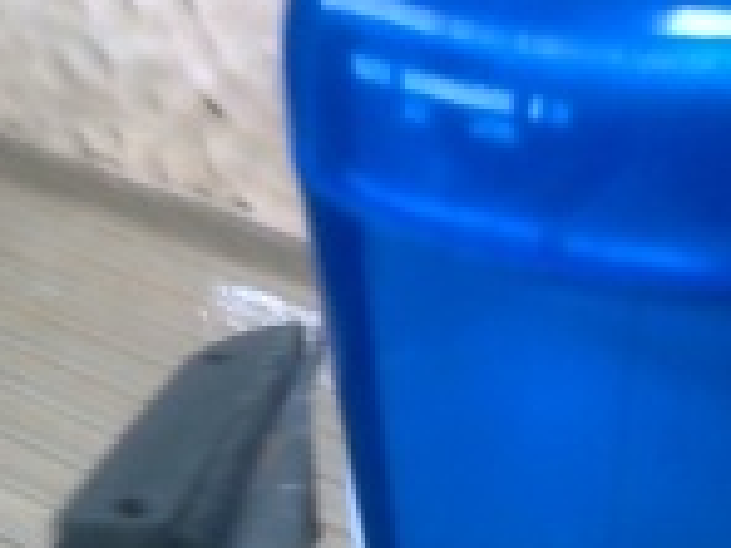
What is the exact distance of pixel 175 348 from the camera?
0.853ft

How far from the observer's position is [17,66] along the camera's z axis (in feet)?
0.977

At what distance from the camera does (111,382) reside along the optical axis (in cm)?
25.5

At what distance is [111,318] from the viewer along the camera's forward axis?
0.268m

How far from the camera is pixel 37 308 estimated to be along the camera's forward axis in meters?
0.274

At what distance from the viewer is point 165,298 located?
0.271 metres

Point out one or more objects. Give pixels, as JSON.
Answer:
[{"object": "blue bottle", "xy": [664, 249]}]

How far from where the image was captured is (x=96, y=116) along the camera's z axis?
0.296 meters

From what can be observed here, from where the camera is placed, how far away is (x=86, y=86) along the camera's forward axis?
290 millimetres
